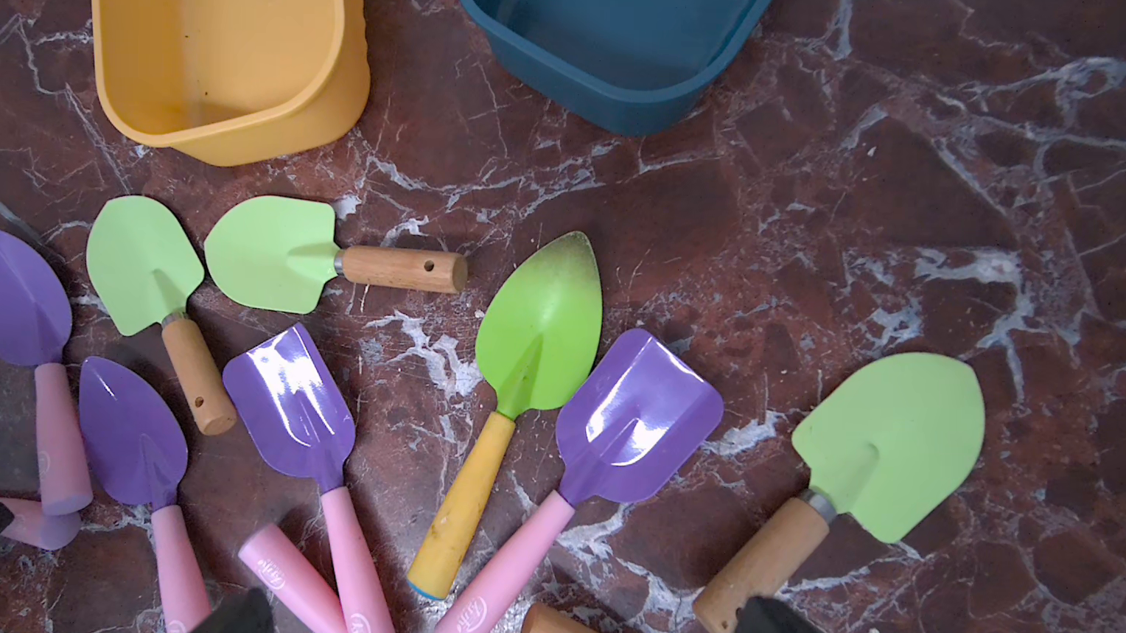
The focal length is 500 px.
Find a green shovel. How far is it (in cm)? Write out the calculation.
Position in the image: (886, 443)
Opposite edges: (698, 619), (971, 369)
Apparent size = √((971 - 698)² + (619 - 369)²) = 370 px
Actual size ≈ 19.4 cm
Distance = focal length × actual size / apparent size = 500 × 19.4 / 370 = 26.2 cm
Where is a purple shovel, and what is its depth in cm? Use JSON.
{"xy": [641, 415], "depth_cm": 28.6}
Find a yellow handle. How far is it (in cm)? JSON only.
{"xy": [454, 525], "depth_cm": 28.0}
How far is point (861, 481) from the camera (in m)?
0.273
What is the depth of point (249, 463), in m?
0.339
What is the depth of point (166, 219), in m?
0.360
